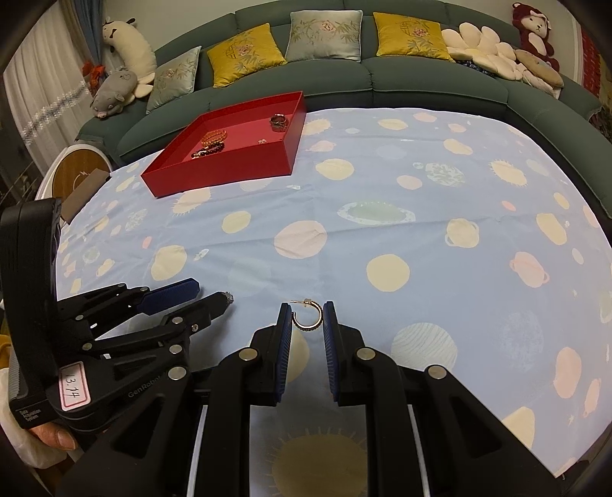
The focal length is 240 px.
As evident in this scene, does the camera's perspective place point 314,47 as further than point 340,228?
Yes

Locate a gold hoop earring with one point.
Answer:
(308,315)

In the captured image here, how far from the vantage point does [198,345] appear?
16.5 centimetres

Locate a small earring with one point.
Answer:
(262, 141)

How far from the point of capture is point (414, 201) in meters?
0.221

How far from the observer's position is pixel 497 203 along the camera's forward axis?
0.649 ft

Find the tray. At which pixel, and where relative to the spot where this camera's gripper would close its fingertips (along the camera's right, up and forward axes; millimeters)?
(217, 168), offset (-117, 141, 152)

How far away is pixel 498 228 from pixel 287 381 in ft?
0.781

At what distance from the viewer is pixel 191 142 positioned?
412mm

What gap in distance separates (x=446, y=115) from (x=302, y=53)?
1036mm

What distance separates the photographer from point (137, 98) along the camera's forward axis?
1047mm

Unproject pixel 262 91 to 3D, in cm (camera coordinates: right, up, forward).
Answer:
(-18.0, 65.1, 81.2)

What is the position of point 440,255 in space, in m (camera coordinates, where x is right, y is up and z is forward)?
(0.115, -0.006, 0.177)

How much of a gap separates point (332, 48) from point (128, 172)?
1117 mm

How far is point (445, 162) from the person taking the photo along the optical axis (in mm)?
254

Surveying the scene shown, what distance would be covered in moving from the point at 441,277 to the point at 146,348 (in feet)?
0.681

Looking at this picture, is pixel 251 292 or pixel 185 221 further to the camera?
pixel 185 221

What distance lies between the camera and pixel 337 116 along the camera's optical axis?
1.264 ft

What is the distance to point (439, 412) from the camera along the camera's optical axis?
0.152 ft

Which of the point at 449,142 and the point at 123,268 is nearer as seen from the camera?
the point at 123,268

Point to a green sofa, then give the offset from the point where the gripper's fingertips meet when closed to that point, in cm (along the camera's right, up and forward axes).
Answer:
(402, 80), offset (37.9, 70.3, 57.2)
